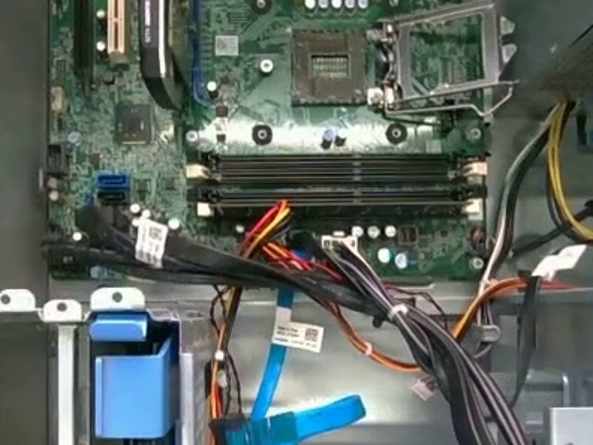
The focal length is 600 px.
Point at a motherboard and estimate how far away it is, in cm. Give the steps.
Pixel: (321, 84)
Edges: (51, 90), (484, 105)
Apparent size = √((484 - 51)² + (105 - 90)²) = 433 px
Physical size ≈ 23.7 cm
Depth = focal length × physical size / apparent size = 600 × 23.7 / 433 = 32.8 cm
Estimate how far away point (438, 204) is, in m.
0.300
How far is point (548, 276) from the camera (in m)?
0.255
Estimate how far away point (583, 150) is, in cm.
34.0
